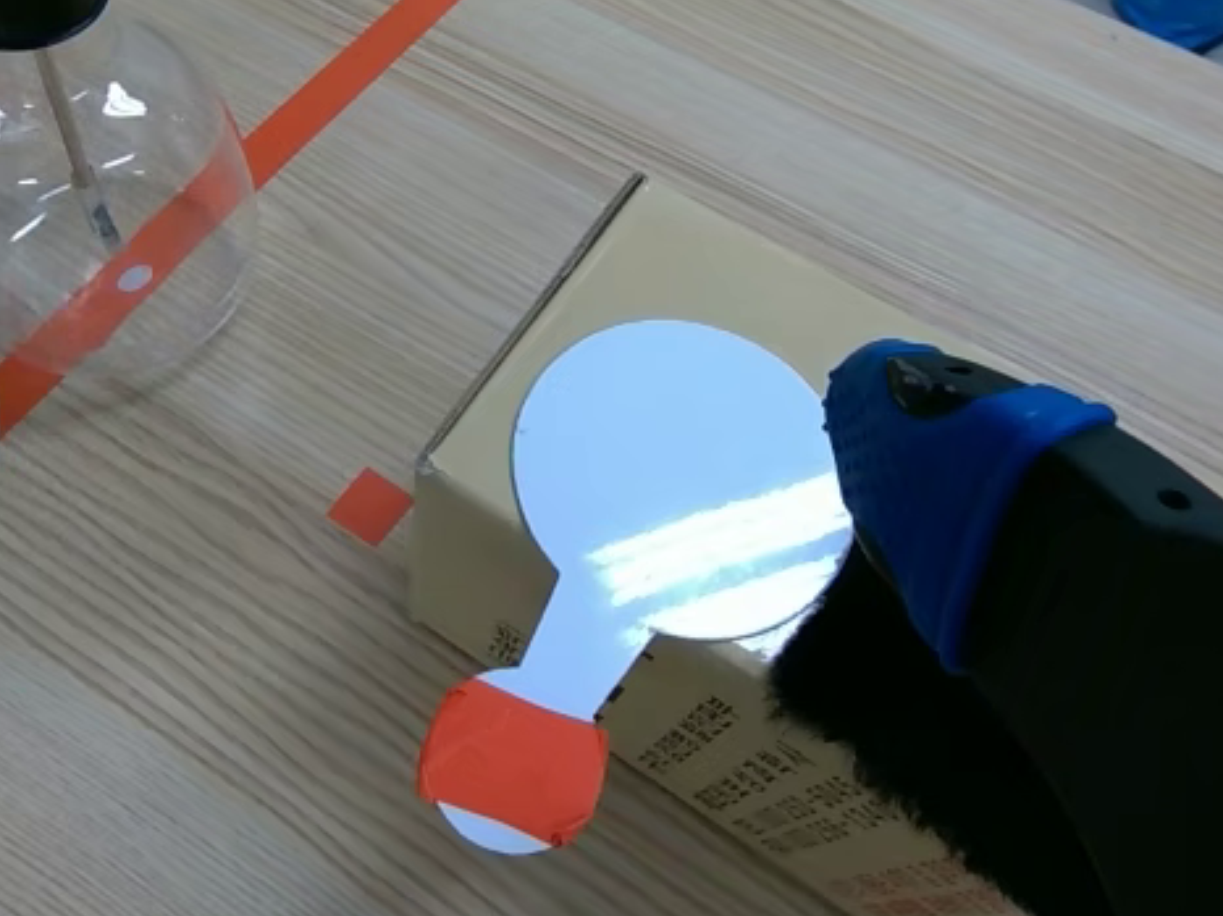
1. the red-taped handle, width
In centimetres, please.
2.0
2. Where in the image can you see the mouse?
can't see any mouse
